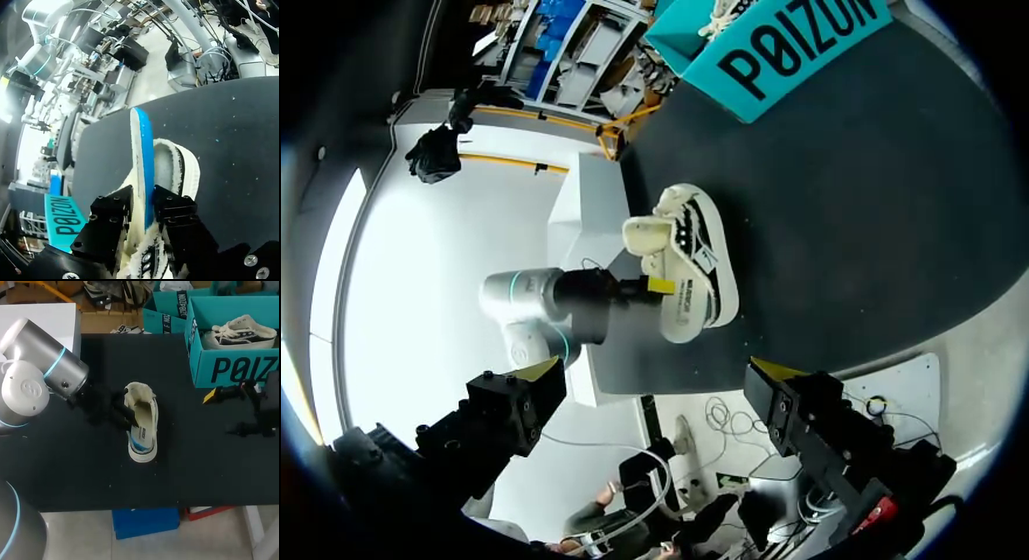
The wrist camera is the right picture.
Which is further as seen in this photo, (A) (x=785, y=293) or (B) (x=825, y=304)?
(A) (x=785, y=293)

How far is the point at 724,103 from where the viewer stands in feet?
0.96

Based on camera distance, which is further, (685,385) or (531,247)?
(531,247)

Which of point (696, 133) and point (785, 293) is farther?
point (696, 133)

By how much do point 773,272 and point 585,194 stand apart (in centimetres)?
48.1

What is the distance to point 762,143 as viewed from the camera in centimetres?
32.1

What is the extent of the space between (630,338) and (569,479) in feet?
4.80

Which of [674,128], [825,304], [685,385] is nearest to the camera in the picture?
[825,304]

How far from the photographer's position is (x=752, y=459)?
1027 millimetres

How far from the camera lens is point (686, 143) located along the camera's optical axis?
46.9cm

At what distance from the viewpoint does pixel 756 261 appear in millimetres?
337

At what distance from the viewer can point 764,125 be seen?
0.31 metres

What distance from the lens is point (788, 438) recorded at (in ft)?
0.21

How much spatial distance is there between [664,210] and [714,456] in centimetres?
157.1

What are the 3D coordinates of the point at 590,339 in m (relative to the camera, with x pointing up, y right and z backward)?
(-0.095, -0.099, -0.352)

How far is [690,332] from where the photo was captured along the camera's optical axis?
328 mm

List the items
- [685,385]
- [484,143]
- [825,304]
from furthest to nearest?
[484,143] → [685,385] → [825,304]

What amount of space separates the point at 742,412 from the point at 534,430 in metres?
1.36

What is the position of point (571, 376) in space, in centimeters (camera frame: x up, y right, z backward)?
(-67.3, -57.3, -150.8)

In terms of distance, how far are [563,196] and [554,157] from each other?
1.75 metres

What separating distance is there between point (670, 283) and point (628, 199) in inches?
15.37

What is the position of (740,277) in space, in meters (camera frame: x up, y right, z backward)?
(-0.002, 0.126, -0.360)

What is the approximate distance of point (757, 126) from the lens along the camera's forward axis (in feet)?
1.07
